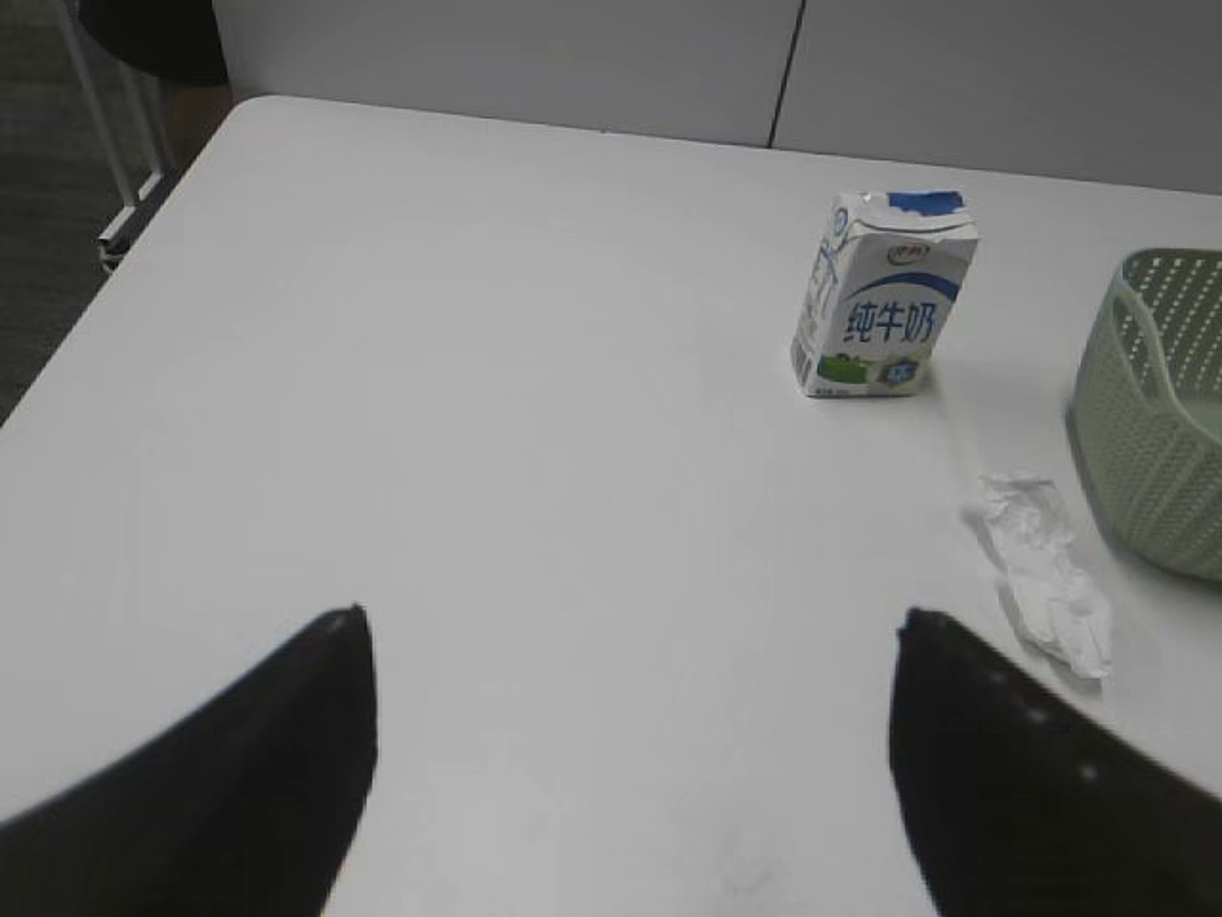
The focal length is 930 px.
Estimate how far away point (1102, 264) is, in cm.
63.9
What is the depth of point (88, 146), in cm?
183.1
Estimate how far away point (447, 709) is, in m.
0.378
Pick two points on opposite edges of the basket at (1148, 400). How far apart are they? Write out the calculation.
True span: about 15.2 cm
Edge pixels: (1147, 251), (1147, 556)
Span in the image = 556 - 251 = 305 px
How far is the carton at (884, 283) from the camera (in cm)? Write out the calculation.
True span: about 11.1 cm
Edge pixels: (848, 393), (915, 194)
Span in the image = sqrt((915 - 848)^2 + (393 - 194)^2) = 210 px
Depth = focal length * true span / span in the image = 930 * 11.1 / 210 = 49.2 cm
